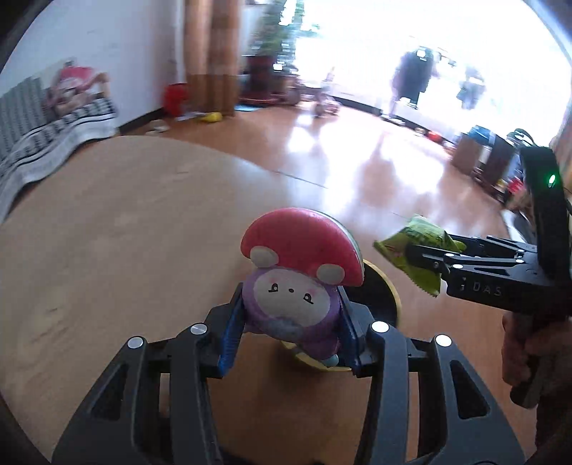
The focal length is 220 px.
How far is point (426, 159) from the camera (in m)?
1.71
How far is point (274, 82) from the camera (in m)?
2.06
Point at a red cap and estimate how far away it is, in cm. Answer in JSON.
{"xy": [304, 241], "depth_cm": 9.0}
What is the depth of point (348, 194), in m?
1.06
